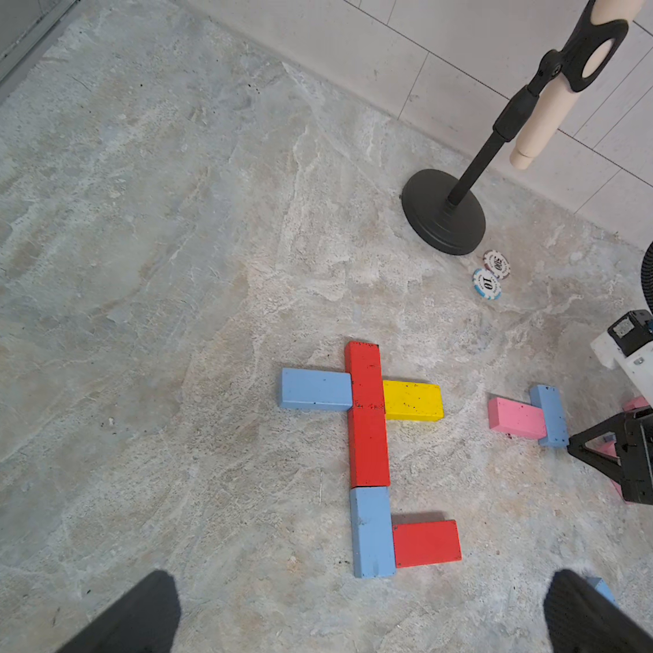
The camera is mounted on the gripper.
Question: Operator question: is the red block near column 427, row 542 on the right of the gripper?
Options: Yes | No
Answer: Yes

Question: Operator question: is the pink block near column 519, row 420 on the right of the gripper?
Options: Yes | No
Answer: Yes

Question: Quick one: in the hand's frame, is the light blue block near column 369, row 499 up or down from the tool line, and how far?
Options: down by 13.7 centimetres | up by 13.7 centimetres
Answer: down by 13.7 centimetres

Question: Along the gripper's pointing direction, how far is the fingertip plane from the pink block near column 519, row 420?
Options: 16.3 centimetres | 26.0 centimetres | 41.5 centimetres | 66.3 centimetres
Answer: 26.0 centimetres

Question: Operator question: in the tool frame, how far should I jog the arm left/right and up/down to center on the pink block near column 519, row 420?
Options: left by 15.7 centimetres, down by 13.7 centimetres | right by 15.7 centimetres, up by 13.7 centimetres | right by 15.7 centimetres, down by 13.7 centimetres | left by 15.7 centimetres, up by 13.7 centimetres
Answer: right by 15.7 centimetres, down by 13.7 centimetres

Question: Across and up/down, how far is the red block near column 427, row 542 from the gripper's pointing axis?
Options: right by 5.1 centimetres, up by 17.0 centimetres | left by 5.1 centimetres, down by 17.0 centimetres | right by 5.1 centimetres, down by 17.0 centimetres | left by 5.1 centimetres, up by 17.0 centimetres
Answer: right by 5.1 centimetres, down by 17.0 centimetres

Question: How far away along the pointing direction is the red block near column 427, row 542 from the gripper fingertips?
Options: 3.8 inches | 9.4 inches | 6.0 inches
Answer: 6.0 inches

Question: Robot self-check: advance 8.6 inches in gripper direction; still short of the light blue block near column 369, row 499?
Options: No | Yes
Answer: No

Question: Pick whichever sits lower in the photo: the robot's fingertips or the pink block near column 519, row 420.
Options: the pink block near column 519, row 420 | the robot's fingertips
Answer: the robot's fingertips

